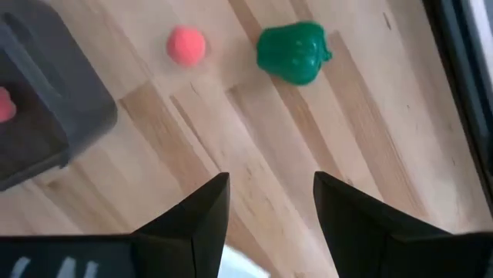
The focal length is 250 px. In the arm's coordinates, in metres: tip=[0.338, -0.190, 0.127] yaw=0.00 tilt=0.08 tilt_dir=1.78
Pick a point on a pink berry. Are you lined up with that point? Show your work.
Pink berry: at (185, 45)
Spot straight below the gripper: (265, 119)
Gap right in the image ~ -0.065 m
Gap up in the image ~ 0.065 m
Image right, in the arm's axes = (cos(yaw), sin(yaw)) = (cos(0.00), sin(0.00)) = (1.000, 0.000)
Image up, in the arm's axes = (-sin(yaw), cos(yaw)) = (0.000, 1.000)
Move = gap right * image right + gap up * image up = -0.065 * (1.000, 0.000) + 0.065 * (0.000, 1.000) = (-0.065, 0.065) m
New position = tip + move = (0.338, -0.190) + (-0.065, 0.065) = (0.273, -0.125) m
Length of the move = sqrt((-0.065)**2 + 0.065**2) = 0.092 m
Lined up (within 0.02 m)? 0.092 >= 0.02, so no
